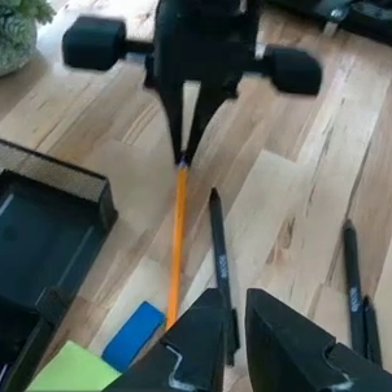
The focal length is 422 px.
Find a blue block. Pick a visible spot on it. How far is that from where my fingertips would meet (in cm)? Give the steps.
Where the fingertips would meet: at (242, 310), depth ≈ 11.0 cm
Blue block: at (131, 334), depth ≈ 29.6 cm
Ahead = object depth - fingertip depth = 29.6 - 11.0 = 18.6 cm
Right of the fingertips ≈ -6.1 cm
Down from the fingertips ≈ 4.9 cm
Distance = sqrt(ahead^2 + right^2 + down^2) = sqrt(18.6^2 + (-6.1)^2 + 4.9^2) = 20.2 cm
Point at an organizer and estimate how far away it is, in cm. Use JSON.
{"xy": [33, 247], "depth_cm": 32.4}
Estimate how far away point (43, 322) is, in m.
0.268
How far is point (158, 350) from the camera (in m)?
0.070
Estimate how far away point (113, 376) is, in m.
0.283
